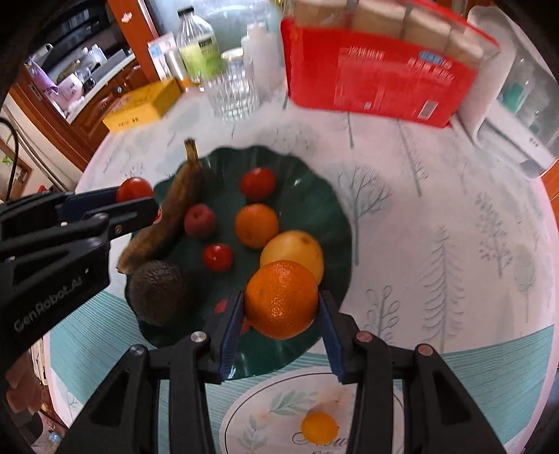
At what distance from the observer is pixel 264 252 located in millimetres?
165

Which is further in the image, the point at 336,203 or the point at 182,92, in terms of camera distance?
the point at 182,92

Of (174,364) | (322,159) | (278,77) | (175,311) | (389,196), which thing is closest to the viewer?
(174,364)

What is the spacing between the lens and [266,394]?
16.3 centimetres

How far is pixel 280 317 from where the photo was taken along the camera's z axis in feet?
0.338

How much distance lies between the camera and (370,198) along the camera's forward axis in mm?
220

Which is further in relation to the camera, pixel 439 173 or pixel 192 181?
pixel 439 173

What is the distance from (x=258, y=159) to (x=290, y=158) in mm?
37

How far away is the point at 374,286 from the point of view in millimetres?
188

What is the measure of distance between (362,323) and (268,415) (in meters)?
0.128

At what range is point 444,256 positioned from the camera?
0.617 ft

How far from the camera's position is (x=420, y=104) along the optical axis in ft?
0.715

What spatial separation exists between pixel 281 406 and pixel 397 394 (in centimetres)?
11.5

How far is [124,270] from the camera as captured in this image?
0.174m

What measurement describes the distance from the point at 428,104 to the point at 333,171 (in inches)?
7.86

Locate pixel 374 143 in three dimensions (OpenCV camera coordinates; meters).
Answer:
(0.126, -0.131, 0.248)

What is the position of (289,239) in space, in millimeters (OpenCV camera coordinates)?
(7, 0, 158)

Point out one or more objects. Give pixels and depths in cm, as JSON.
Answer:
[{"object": "dimpled orange", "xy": [281, 299], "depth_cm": 10.4}]
